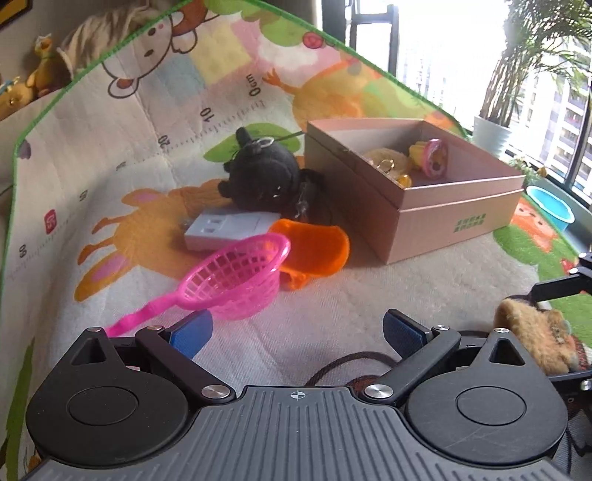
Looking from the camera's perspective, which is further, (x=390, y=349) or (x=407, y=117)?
(x=407, y=117)

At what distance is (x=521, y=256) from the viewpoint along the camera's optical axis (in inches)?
8.84

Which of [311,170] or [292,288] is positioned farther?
[311,170]

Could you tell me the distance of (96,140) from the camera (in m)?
0.430

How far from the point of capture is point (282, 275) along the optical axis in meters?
0.204

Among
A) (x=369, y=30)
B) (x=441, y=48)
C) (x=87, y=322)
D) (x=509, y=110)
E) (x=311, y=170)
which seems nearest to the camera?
(x=87, y=322)

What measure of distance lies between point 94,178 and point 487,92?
84.07 inches

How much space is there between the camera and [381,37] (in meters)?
2.233

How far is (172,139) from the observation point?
468 millimetres

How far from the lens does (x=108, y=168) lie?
0.451 meters

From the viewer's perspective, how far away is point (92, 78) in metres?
0.374

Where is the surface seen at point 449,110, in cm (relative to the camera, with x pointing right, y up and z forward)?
(143.6, 125.8, 209.2)

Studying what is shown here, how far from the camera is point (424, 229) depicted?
0.206 m

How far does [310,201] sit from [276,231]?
6.5 cm

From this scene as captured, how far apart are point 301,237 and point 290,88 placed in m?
0.389

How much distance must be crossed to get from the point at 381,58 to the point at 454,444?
3.238m

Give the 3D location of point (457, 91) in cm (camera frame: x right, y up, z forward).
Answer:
(147.2, 140.0, 193.0)

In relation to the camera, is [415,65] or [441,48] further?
[415,65]

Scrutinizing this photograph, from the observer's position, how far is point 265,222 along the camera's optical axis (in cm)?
23.4

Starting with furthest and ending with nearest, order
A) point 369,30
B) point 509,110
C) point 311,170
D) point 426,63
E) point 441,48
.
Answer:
point 369,30 → point 426,63 → point 441,48 → point 509,110 → point 311,170

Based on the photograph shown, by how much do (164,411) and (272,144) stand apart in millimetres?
238

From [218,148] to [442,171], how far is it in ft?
1.165

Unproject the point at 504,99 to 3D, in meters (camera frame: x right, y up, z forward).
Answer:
(1.348, 0.939, 1.224)
